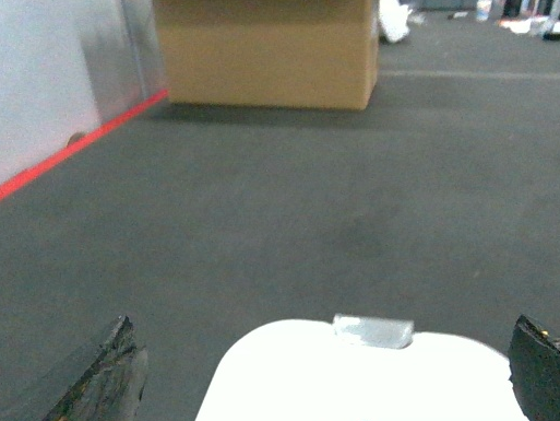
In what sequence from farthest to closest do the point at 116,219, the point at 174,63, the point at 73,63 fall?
the point at 174,63, the point at 73,63, the point at 116,219

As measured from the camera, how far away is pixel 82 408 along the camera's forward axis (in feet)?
0.240

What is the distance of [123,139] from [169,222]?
1.221 ft

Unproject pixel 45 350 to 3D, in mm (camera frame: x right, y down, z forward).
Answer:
(-207, 124, 385)

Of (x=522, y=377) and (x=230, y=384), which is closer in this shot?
(x=522, y=377)

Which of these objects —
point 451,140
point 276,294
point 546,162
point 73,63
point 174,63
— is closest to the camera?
point 276,294

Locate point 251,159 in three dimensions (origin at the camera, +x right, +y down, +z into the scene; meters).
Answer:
(-0.048, -0.086, 0.748)

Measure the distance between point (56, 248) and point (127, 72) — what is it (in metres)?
0.660

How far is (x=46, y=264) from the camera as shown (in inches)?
19.92

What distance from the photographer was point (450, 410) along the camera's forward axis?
29.2 cm

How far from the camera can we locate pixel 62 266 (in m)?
0.502

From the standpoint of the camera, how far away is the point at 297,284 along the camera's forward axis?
44.5cm

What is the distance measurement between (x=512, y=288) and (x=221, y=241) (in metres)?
0.317

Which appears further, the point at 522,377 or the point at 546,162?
the point at 546,162

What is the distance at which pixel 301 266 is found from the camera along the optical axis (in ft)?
1.553

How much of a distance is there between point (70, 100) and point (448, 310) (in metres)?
0.816

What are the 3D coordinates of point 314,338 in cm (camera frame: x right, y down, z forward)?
(2.9, 10.5, 35.7)

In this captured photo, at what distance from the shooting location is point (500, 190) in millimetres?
603

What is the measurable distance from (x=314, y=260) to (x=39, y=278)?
0.988 feet

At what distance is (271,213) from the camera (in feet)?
1.895

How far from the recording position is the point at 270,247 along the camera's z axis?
50.8 centimetres

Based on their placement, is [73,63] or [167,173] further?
[73,63]

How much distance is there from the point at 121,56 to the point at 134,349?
1.087 metres
